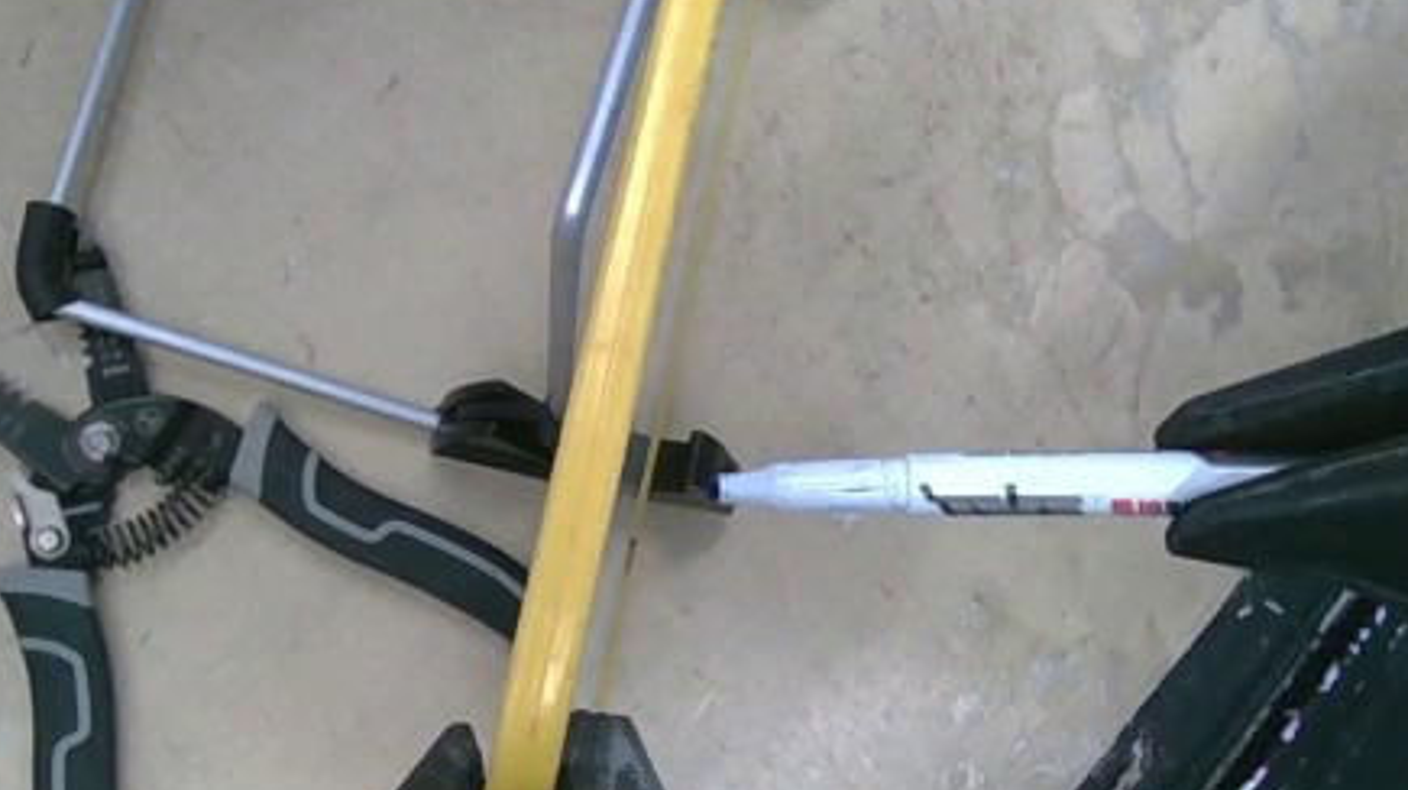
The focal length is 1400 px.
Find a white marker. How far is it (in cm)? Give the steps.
Pixel: (1153, 480)
Opposite edges: (716, 485), (1228, 485)
Apparent span = 1228 - 716 = 512 px
True span ≈ 7.8 cm
Depth = focal length × true span / apparent span = 1400 × 7.8 / 512 = 21.3 cm
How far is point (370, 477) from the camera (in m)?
0.332
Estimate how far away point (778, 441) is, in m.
0.360
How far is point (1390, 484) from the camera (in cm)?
19.4
